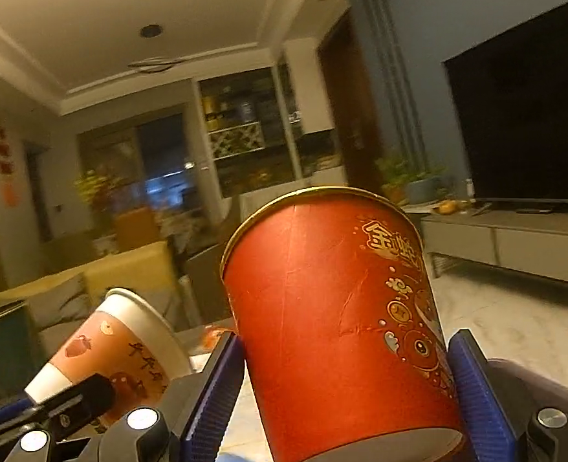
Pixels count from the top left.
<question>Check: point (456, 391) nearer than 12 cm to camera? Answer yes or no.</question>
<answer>yes</answer>
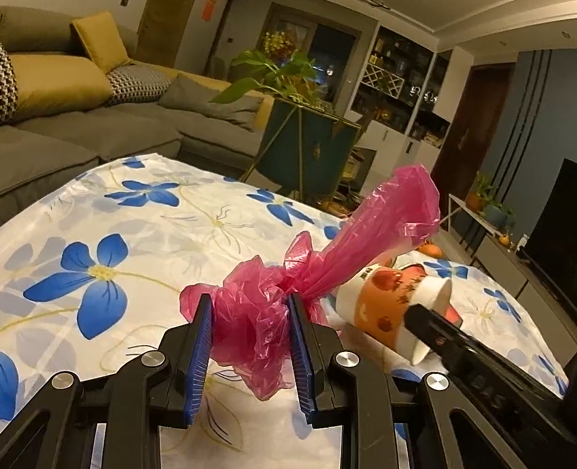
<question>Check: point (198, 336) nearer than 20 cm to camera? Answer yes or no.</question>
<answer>yes</answer>
